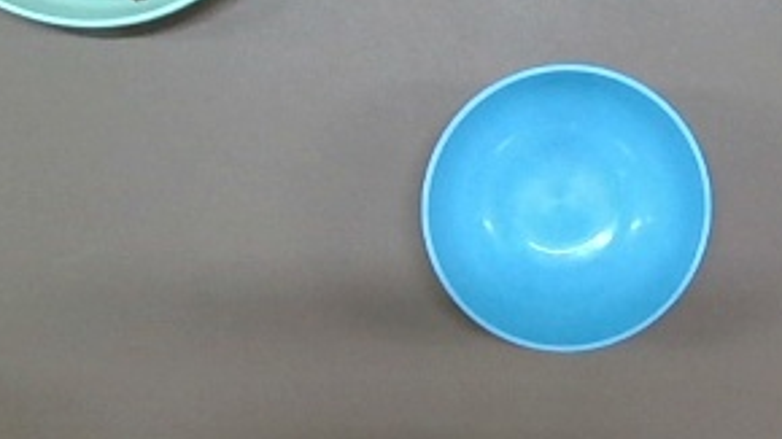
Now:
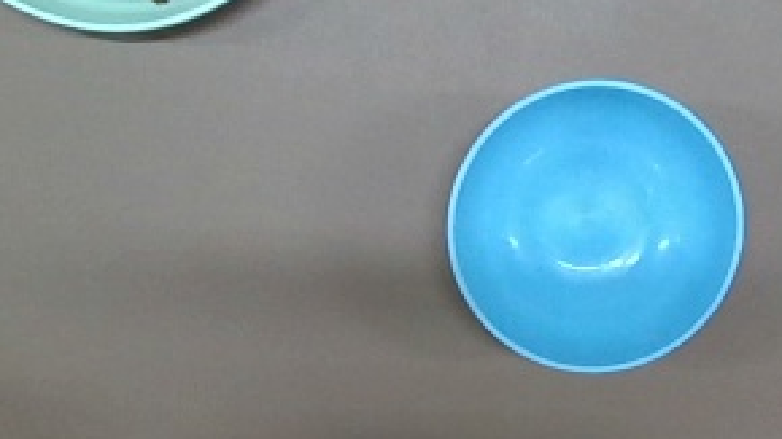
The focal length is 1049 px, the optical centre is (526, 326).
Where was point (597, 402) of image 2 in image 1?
[575, 384]
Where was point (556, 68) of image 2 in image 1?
[527, 56]
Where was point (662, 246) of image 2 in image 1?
[633, 228]
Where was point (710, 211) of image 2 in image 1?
[679, 191]
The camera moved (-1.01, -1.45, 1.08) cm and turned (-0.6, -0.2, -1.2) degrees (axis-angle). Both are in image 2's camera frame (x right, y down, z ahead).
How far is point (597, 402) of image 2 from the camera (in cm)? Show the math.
In image 1: (575, 384)
Lens distortion: small
Corrected for the turn = (575, 384) rotated by (0.6, 0.2, 1.2) degrees = (578, 374)
Shift in y = 374 - 402 = -28 px
Pixels from centre = 374 - 326 = 48 px
Depth = (focal length · move down - pixels from centre · move ahead) / shift = (1049 · (-1.45) - 48 · 1.08) / (-28) = (-1521.05 - 51.84) / (-28) = -1572.89 / (-28) = 56.2 cm
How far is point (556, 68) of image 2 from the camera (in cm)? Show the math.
In image 1: (527, 56)
Lens distortion: small
Corrected for the turn = (527, 56) rotated by (0.6, 0.2, 1.2) degrees = (536, 44)
Shift in y = 44 - 68 = -24 px
Pixels from centre = 44 - 326 = -282 px
Depth = (focal length · move down - pixels from centre · move ahead) / shift = (1049 · (-1.45) - (-282) · 1.08) / (-24) = (-1521.05 - (-304.56)) / (-24) = -1216.49 / (-24) = 50.7 cm
